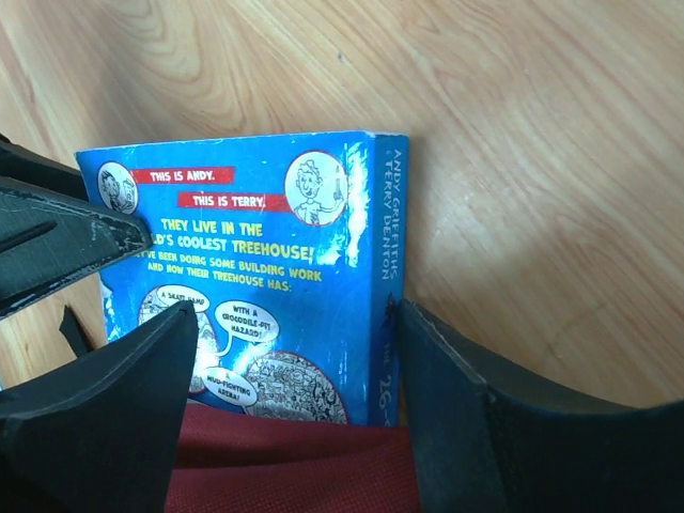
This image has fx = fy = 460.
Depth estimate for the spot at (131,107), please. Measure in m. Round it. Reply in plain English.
The camera is 0.22 metres from the spot at (131,107).
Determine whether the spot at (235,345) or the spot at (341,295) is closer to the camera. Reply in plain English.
That's the spot at (341,295).
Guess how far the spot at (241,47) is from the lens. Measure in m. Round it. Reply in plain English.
I'd estimate 0.18 metres.
